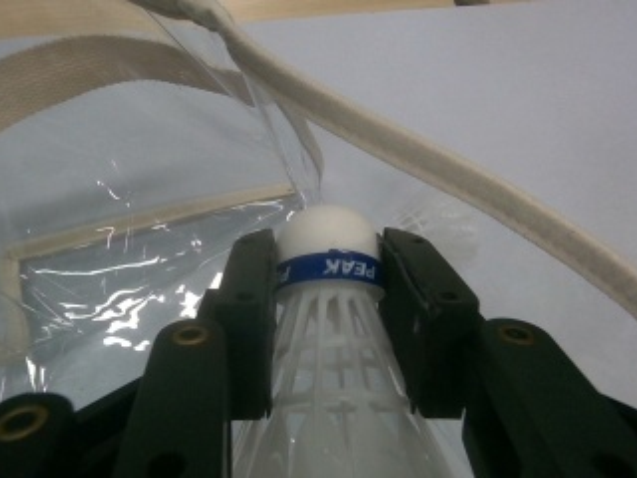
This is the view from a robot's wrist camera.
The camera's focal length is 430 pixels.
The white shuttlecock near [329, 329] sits 0.088 m from the camera.
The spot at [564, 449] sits 0.051 m from the camera.
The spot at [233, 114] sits 0.317 m from the camera.
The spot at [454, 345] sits 0.078 m from the camera.
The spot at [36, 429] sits 0.053 m from the camera.
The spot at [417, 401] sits 0.081 m from the camera.
